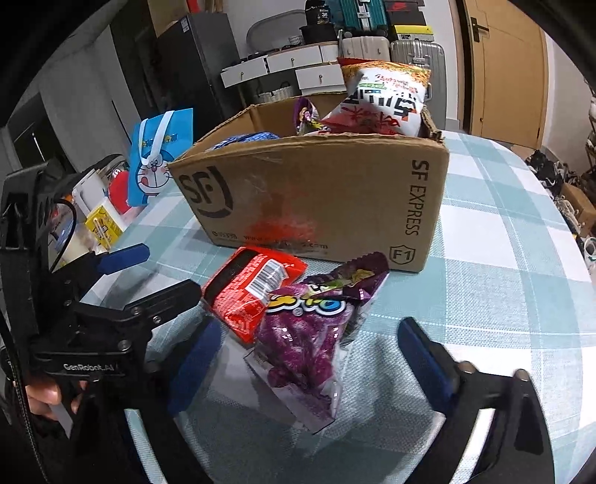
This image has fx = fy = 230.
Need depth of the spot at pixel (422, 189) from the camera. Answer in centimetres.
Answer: 10.1
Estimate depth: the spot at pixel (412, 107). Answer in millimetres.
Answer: 108
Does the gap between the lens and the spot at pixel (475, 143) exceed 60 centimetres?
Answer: no
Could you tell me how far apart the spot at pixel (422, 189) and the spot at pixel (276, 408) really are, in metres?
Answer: 0.146
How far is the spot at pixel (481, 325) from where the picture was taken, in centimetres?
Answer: 11.6
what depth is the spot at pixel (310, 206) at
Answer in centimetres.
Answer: 13.8
